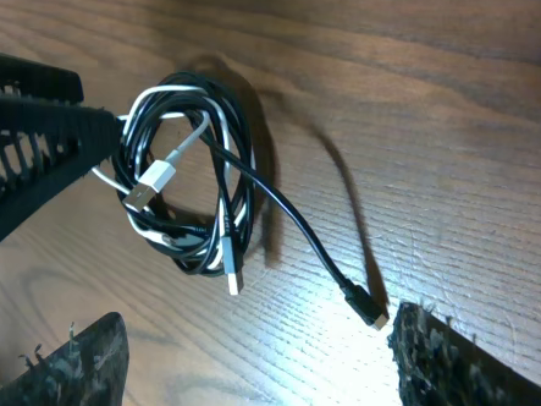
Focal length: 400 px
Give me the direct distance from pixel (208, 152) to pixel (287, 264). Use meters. ~0.088 m
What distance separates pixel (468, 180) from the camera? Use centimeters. Roughly 18.0 cm.
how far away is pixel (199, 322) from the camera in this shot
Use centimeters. 26.7 cm from the camera.
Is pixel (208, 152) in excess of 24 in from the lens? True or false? false
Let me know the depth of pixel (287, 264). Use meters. About 0.229 m.
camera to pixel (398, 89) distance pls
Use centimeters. It's about 19.2 cm away.
